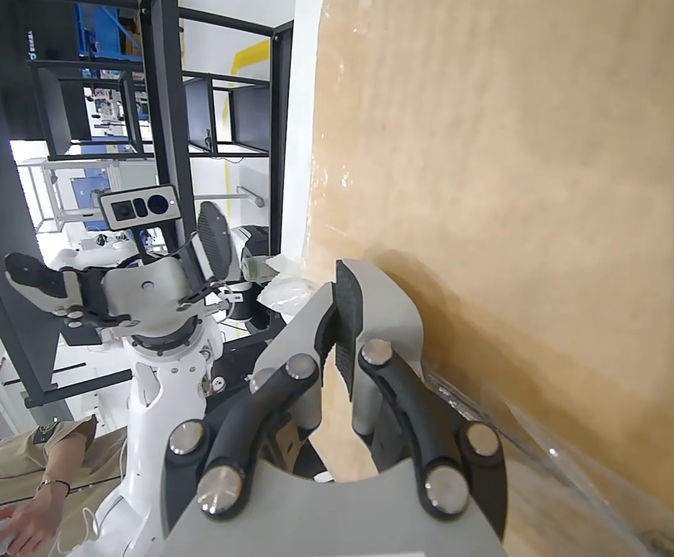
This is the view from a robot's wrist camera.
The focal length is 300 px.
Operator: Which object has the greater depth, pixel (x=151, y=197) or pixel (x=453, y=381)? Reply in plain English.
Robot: It would be pixel (x=151, y=197).
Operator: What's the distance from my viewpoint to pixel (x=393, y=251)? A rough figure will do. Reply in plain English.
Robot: It's 12 cm away.
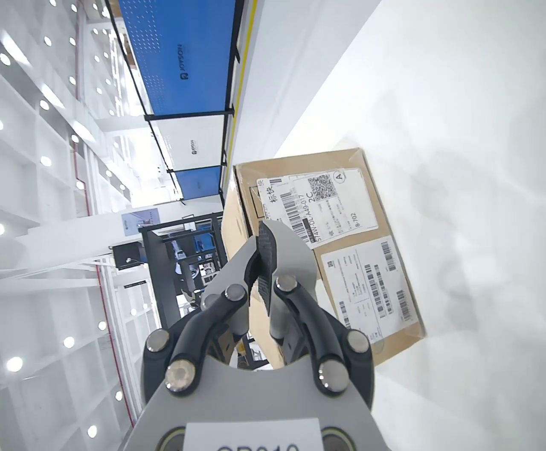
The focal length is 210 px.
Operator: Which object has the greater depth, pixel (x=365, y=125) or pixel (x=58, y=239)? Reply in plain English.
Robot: It would be pixel (x=58, y=239).
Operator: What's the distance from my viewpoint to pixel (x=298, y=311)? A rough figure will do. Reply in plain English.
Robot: It's 7 cm away.
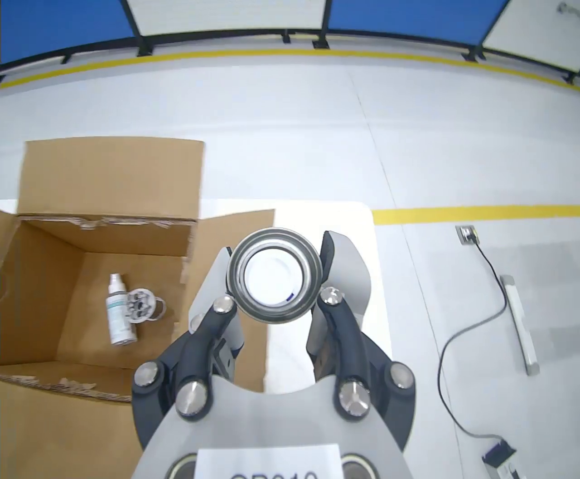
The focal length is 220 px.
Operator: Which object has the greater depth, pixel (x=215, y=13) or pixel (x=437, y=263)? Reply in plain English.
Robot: It would be pixel (x=215, y=13).
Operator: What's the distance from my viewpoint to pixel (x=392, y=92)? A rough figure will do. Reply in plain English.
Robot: It's 163 cm away.
